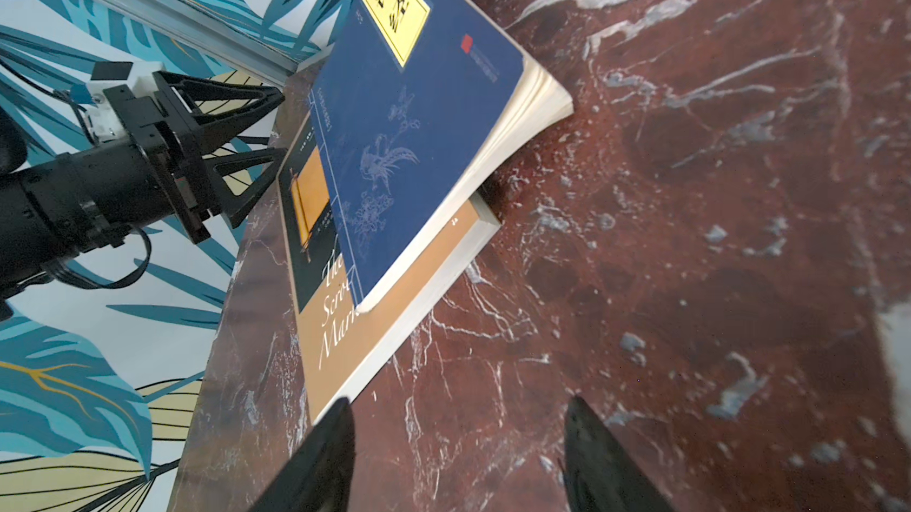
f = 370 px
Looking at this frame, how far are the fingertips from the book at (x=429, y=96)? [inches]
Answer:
approximately 4.8 inches
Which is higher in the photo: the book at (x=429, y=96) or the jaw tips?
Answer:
the book at (x=429, y=96)
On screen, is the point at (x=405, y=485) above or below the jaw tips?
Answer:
below
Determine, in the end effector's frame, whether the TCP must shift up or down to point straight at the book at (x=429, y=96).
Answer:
up
